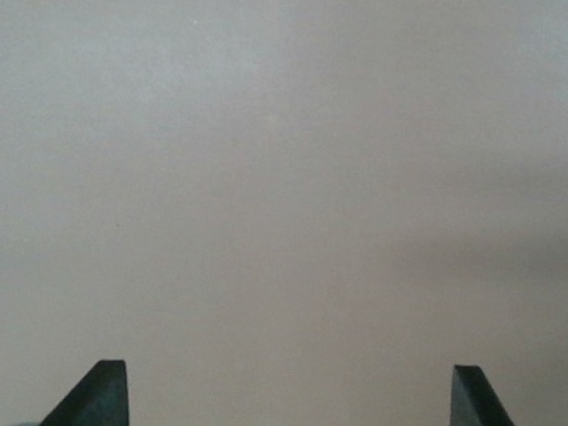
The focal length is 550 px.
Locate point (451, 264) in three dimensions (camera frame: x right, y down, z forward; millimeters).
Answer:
(198, 60, 640)

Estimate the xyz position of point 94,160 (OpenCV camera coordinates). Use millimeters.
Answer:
(-223, -63, 668)

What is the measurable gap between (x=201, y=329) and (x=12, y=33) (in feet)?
1.356

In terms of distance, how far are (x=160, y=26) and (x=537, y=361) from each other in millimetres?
593

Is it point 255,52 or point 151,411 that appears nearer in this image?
point 255,52

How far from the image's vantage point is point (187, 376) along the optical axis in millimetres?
708

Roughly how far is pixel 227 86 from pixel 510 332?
1.452ft

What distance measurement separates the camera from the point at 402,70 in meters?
0.606

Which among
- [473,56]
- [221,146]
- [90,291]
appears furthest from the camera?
[90,291]

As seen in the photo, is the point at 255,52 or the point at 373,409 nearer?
the point at 255,52

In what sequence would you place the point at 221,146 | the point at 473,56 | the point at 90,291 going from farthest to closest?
the point at 90,291
the point at 221,146
the point at 473,56

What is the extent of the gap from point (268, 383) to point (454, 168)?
347 mm

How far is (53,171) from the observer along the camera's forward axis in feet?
2.222

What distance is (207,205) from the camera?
0.662m

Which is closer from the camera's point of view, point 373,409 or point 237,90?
point 237,90

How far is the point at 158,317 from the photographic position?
2.285 feet

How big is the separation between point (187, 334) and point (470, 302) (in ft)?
1.135

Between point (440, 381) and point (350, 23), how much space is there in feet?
1.433

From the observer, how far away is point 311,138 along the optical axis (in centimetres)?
63.3

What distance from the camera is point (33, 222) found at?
69.3cm

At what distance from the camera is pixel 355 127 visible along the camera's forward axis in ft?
2.047

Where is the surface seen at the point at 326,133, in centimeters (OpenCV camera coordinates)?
(5.0, -9.2, 62.9)

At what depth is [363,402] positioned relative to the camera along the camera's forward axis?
685 mm
